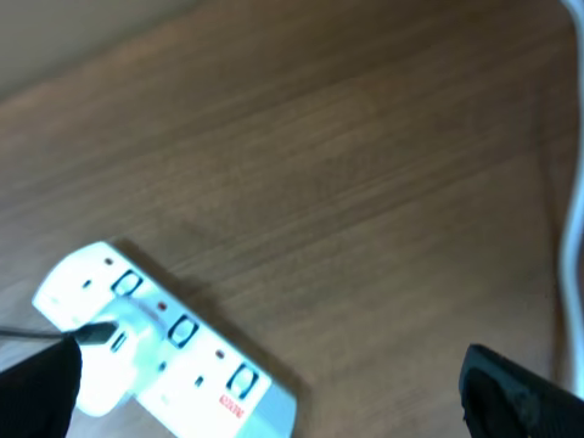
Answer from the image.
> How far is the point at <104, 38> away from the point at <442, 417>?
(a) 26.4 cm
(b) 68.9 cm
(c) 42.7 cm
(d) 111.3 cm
(c)
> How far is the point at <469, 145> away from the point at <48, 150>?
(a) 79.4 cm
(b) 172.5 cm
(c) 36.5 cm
(c)
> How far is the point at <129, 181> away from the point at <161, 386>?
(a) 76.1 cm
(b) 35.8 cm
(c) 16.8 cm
(c)
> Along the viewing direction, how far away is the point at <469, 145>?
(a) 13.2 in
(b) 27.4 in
(a)
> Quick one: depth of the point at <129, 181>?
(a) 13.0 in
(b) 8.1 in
(a)
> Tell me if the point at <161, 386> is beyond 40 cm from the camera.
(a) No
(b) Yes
(a)
